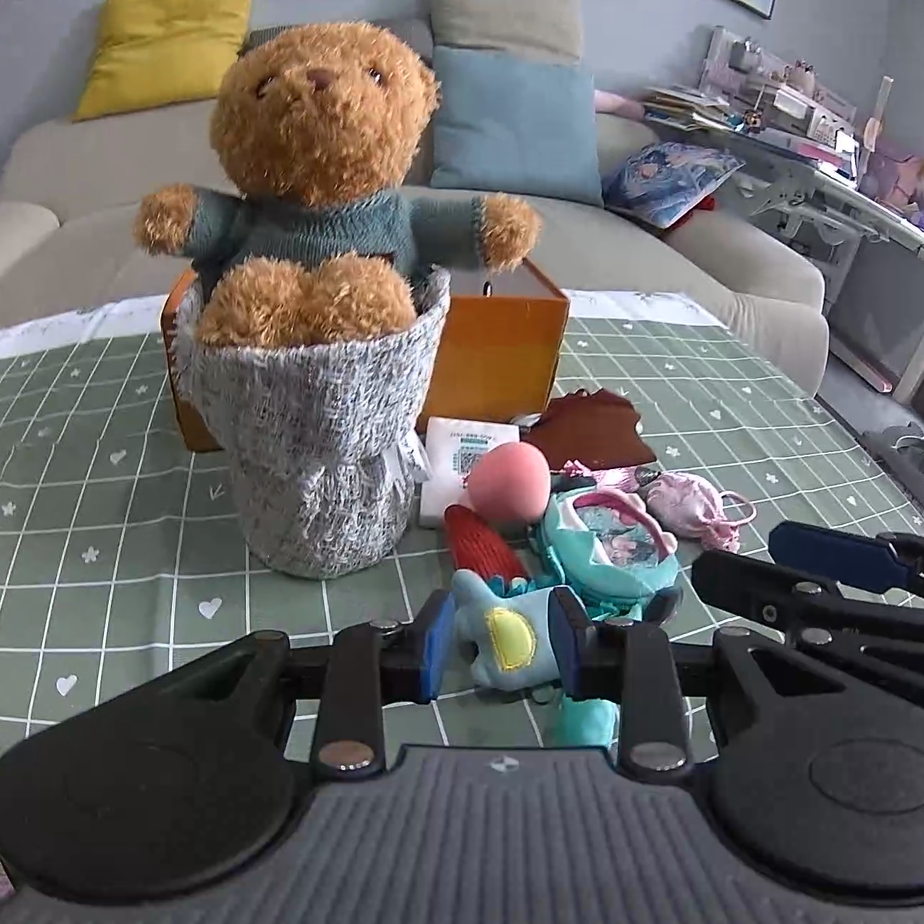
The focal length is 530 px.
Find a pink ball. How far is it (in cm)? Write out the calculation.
Pixel: (510, 479)
Endpoints: (466, 483), (550, 483)
Apparent span = 550 - 466 = 84 px
Physical span ≈ 5.2 cm
Distance from the camera = focal length · physical span / apparent span = 530 · 5.2 / 84 = 32.8 cm
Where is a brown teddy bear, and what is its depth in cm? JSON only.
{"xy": [321, 116], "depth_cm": 17.6}
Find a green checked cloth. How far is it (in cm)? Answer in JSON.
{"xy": [92, 559], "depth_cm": 26.4}
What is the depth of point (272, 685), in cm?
7.3
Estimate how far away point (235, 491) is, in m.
0.277
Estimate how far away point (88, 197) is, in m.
0.851
